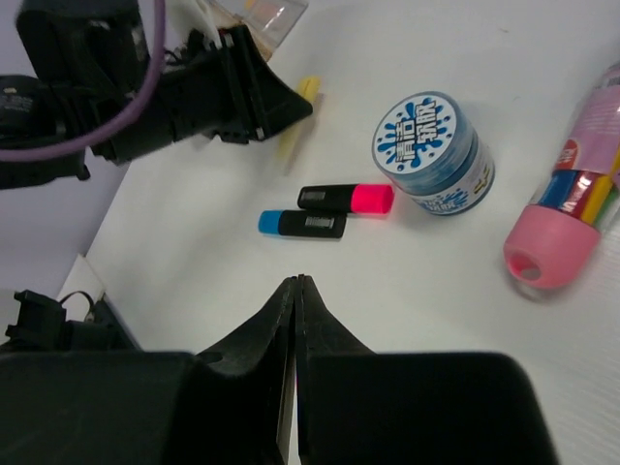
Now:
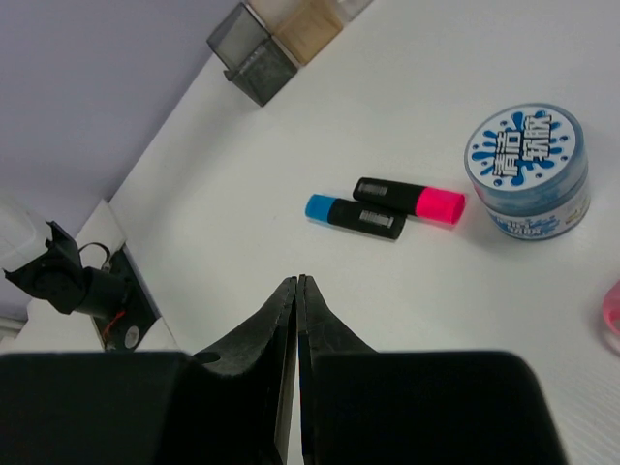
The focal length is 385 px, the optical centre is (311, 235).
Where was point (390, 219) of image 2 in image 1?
[332, 220]
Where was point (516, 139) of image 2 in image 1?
[411, 127]
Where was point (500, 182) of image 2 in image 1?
[402, 167]
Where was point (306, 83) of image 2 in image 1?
hidden
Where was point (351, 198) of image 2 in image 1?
[296, 207]
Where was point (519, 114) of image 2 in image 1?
[410, 104]
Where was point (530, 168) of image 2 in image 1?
[424, 149]
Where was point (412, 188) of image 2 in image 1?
[345, 188]
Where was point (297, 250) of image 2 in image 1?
[258, 266]
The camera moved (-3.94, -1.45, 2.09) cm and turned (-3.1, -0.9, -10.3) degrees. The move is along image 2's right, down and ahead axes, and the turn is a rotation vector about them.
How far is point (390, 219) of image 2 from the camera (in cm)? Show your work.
In image 1: (332, 220)
Lens distortion: small
Corrected for the turn = (332, 220) rotated by (3.1, 0.9, 10.3) degrees = (342, 204)
Parallax in x = 342 − 390 = -48 px
Pixels from centre = 342 − 311 = 31 px
Depth = (focal length × move right − pixels from centre × move ahead) ÷ parallax = (385 × (-3.94) − 31 × 2.09) ÷ (-48) = (-1516.9 − 64.79) ÷ (-48) = -1581.69 ÷ (-48) = 33.0 cm
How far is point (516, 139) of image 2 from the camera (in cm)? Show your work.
In image 1: (411, 127)
Lens distortion: small
Corrected for the turn = (411, 127) rotated by (3.1, 0.9, 10.3) degrees = (439, 124)
Parallax in x = 439 − 516 = -77 px
Pixels from centre = 439 − 311 = 128 px
Depth = (focal length × move right − pixels from centre × move ahead) ÷ parallax = (385 × (-3.94) − 128 × 2.09) ÷ (-77) = (-1516.9 − 267.52) ÷ (-77) = -1784.42 ÷ (-77) = 23.2 cm
